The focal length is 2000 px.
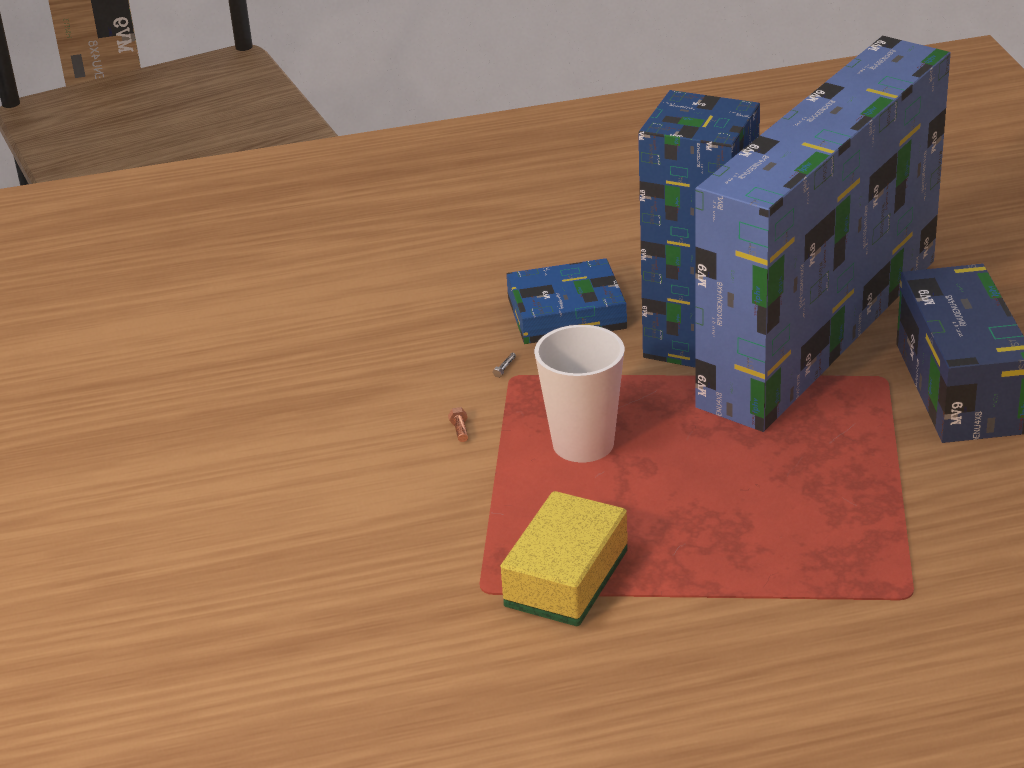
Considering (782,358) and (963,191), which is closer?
(782,358)

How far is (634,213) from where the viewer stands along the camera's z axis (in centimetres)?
177.5

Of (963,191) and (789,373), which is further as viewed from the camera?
(963,191)

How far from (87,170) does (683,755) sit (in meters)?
1.895

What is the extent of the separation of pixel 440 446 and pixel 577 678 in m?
0.274

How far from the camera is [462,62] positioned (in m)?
4.152

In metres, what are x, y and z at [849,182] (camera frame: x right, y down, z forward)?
(0.251, -0.150, 1.487)

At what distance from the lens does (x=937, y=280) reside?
5.035 feet

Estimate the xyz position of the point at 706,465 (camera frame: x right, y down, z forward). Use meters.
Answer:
(0.143, 0.060, 1.472)

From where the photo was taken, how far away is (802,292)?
1.479 metres

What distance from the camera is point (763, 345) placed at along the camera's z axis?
4.776 ft

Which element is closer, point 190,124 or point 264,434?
point 264,434

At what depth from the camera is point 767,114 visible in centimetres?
191.1

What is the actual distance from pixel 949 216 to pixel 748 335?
0.368 meters

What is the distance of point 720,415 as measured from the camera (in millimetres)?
1519

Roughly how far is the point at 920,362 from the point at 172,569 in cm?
57.9

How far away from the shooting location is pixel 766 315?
56.67 inches
